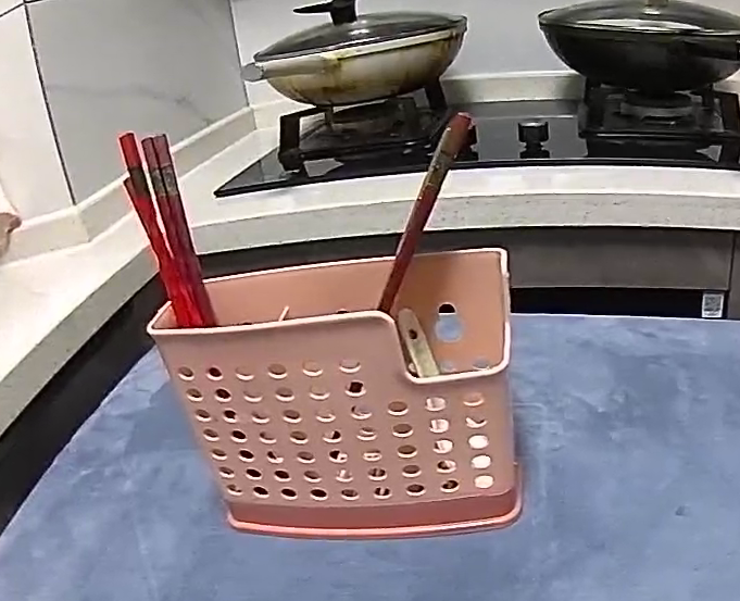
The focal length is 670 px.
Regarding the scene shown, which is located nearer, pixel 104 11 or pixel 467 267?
pixel 467 267

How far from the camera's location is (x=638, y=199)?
67.1 cm

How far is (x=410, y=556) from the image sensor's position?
1.170 feet

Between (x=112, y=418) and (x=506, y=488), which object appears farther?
(x=112, y=418)

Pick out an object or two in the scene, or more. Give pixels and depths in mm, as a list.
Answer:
- pink perforated holder (351,423): 342 mm

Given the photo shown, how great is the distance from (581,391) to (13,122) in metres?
0.811

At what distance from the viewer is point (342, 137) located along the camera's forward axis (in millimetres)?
1012

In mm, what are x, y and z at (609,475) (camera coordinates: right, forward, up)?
(145, 381, -104)

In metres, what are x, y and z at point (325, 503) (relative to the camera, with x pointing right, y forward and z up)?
(-0.027, 0.375, -0.115)

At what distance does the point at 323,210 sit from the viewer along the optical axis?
0.773m

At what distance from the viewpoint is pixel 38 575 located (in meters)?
0.406

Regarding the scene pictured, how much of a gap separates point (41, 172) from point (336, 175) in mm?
409

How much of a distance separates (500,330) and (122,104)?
82.6 cm

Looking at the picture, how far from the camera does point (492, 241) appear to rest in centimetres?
74.7

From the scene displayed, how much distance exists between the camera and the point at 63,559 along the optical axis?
1.364 feet

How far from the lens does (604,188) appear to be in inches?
27.22

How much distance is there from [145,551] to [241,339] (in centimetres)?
18.2

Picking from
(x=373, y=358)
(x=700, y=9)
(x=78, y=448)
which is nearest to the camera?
(x=373, y=358)
